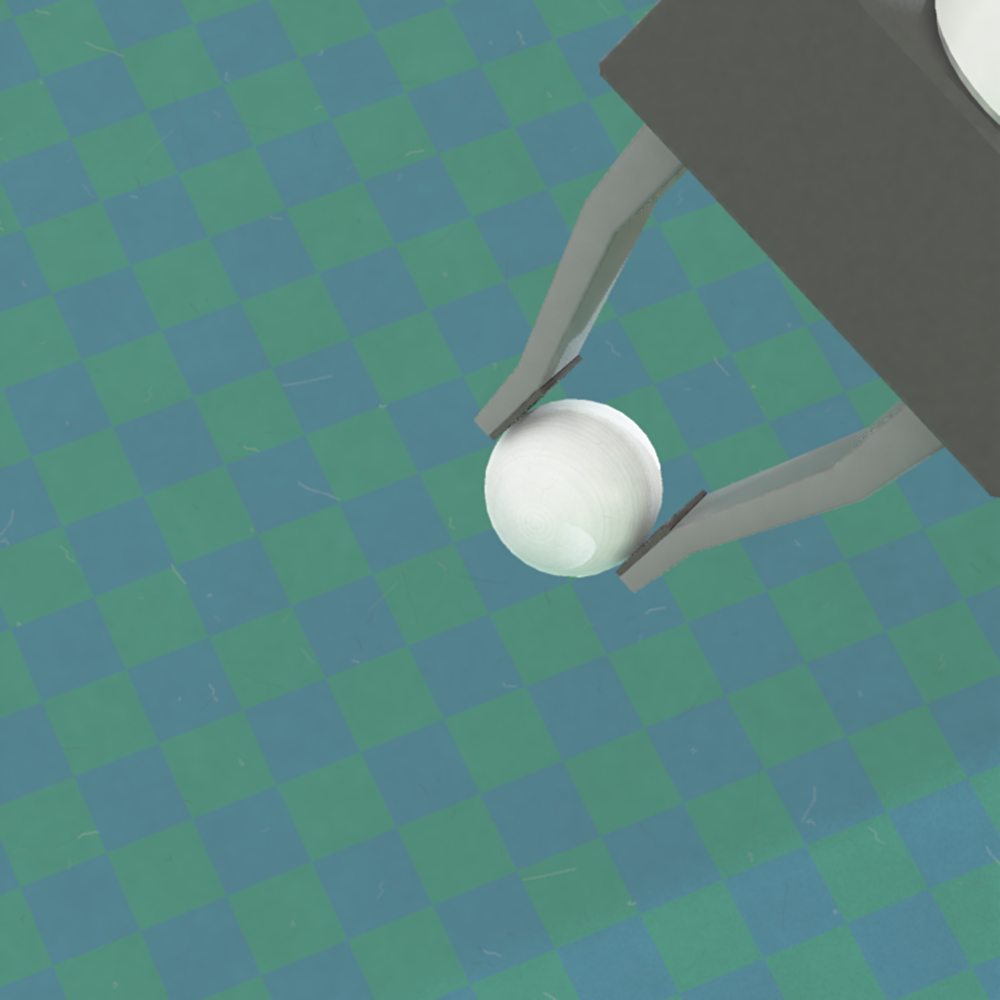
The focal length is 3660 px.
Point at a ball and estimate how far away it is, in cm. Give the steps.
Location: (573, 488)
Edge pixels: (486, 481), (661, 494)
Size in pixels = sqrt((661 - 486)**2 + (494 - 481)**2) = 175 px
Actual size ~ 4.2 cm
Distance = focal length * actual size / size in pixels = 3660 * 4.2 / 175 = 87.8 cm
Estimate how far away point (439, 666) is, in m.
1.982
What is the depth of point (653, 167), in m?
0.822
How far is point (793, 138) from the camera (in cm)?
78.7
